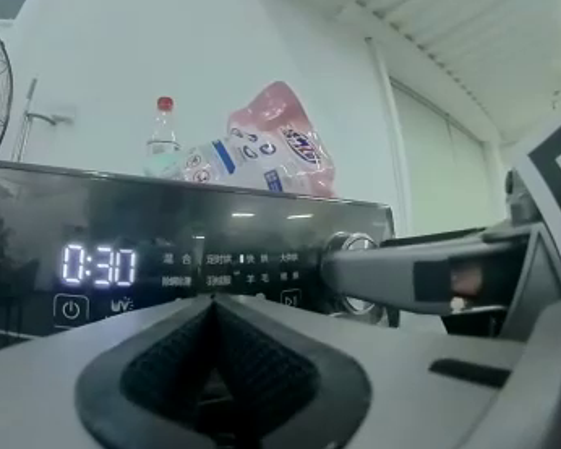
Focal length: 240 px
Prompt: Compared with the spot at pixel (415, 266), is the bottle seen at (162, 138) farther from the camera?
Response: Yes.

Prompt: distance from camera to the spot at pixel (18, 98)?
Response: About 45.2 centimeters.

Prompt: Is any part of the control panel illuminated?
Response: Yes, the digits are lit.

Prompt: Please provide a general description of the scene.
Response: A gripper is positioned in front of a dark appliance control panel bearing a digital display, printed labels and a round knob. A clear bottle with a red cap and a pink and white plastic package rest on top of the appliance. Behind it are a plain pale wall and a ribbed ceiling.

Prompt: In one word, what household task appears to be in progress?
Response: Laundry

